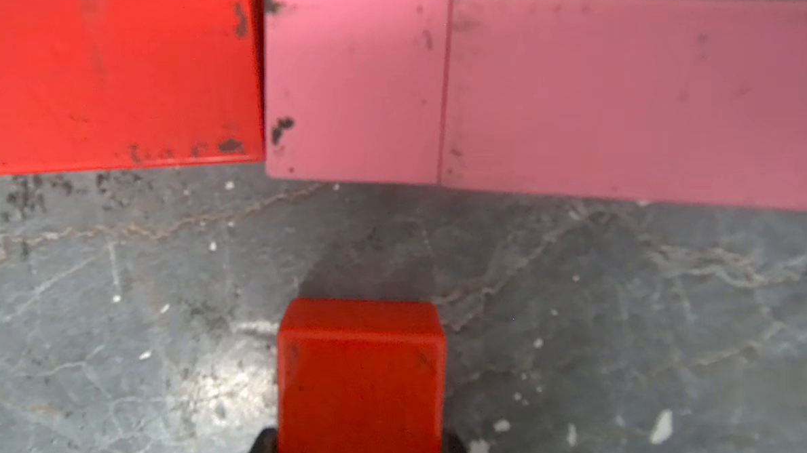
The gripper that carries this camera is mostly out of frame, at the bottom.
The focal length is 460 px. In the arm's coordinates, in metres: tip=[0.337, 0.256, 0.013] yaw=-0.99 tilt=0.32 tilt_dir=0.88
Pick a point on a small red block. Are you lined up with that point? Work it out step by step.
Small red block: at (358, 369)
Spot straight below the gripper: (364, 451)
Gap right in the picture ≈ 0.001 m
Gap up in the picture ≈ 0.023 m
Picture right, in the arm's axes = (cos(yaw), sin(yaw)) = (cos(-0.99), sin(-0.99)) = (0.549, -0.836)
Picture up, in the arm's axes = (-sin(yaw), cos(yaw)) = (0.836, 0.549)
Move = gap right × picture right + gap up × picture up = 0.001 × (0.549, -0.836) + 0.023 × (0.836, 0.549) = (0.020, 0.012) m
New position = tip + move = (0.337, 0.256) + (0.020, 0.012) = (0.357, 0.268) m
Distance to move = √(0.020² + 0.012²) = 0.023 m
Lined up (within 0.02 m)? 0.023 ≥ 0.02, so no
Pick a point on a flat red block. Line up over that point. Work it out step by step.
Flat red block: at (84, 65)
Spot straight below the gripper: (364, 451)
Gap right in the picture ≈ -0.046 m
Gap up in the picture ≈ 0.072 m
Picture right, in the arm's axes = (cos(yaw), sin(yaw)) = (cos(-0.99), sin(-0.99)) = (0.549, -0.836)
Picture up, in the arm's axes = (-sin(yaw), cos(yaw)) = (0.836, 0.549)
Move = gap right × picture right + gap up × picture up = -0.046 × (0.549, -0.836) + 0.072 × (0.836, 0.549) = (0.035, 0.078) m
New position = tip + move = (0.337, 0.256) + (0.035, 0.078) = (0.372, 0.334) m
Distance to move = √(0.035² + 0.078²) = 0.085 m
Lined up before the move (within 0.02 m)? 0.085 ≥ 0.02, so no
